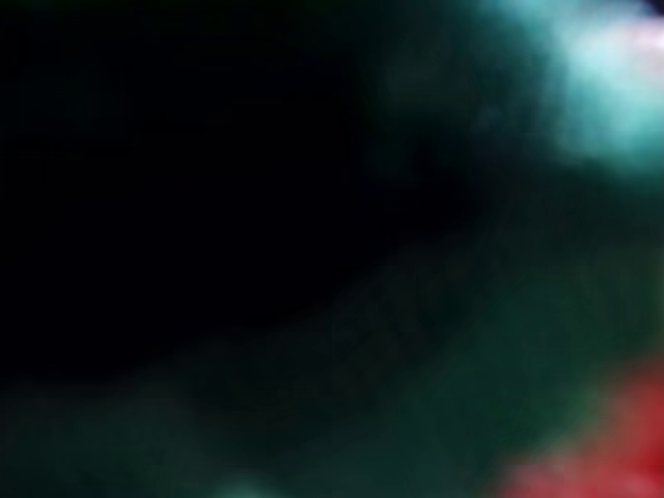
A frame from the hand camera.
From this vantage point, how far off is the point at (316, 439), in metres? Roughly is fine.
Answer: 0.05 metres.
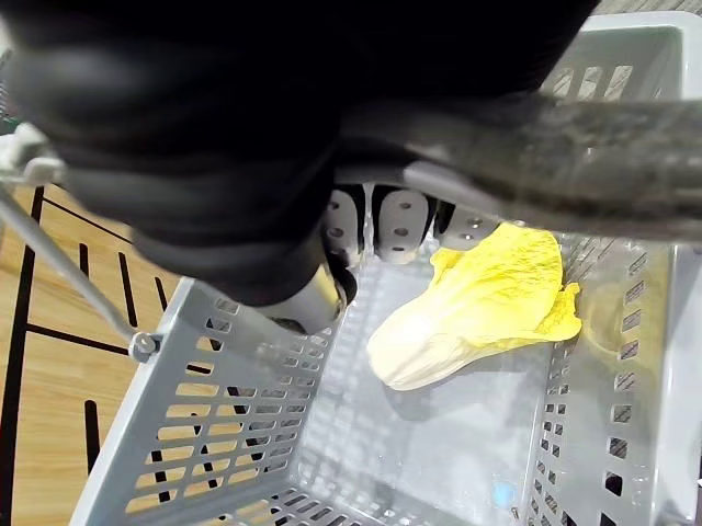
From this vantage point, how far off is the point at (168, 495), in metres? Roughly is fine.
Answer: 0.22 metres.
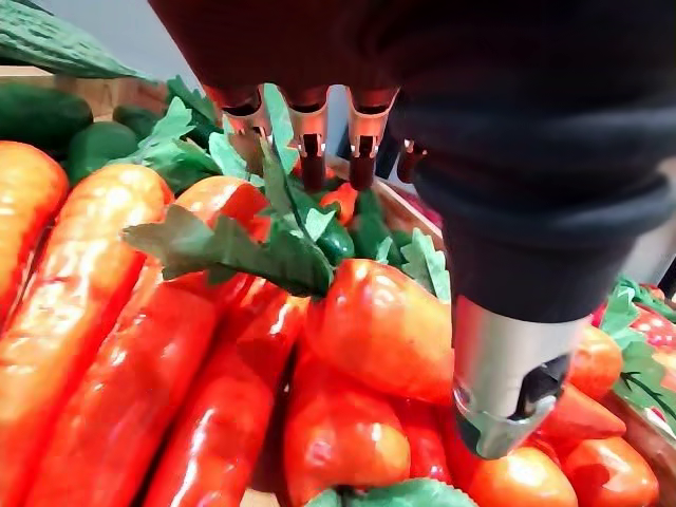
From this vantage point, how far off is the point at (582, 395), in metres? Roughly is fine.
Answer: 0.16 metres.
